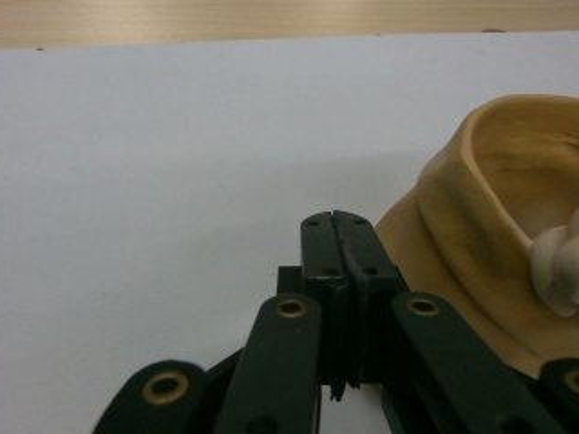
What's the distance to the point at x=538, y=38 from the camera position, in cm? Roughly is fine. around 32 centimetres
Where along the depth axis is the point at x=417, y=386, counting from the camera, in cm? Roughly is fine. around 6 centimetres
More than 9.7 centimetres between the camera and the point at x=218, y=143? yes
